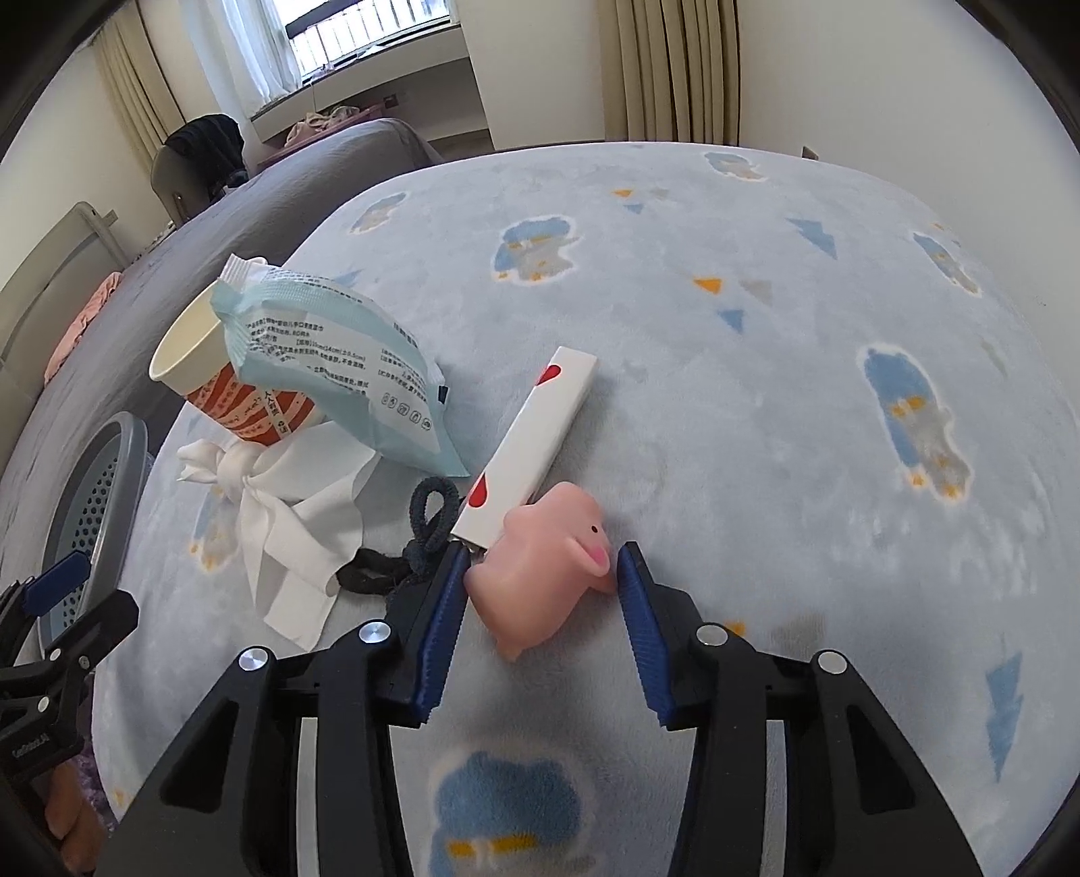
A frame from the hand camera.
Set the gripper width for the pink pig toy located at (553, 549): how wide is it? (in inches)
1.5 inches
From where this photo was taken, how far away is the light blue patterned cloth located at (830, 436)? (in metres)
0.136 metres
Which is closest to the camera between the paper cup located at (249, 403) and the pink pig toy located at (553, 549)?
the pink pig toy
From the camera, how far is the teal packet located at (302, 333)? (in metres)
0.107 metres
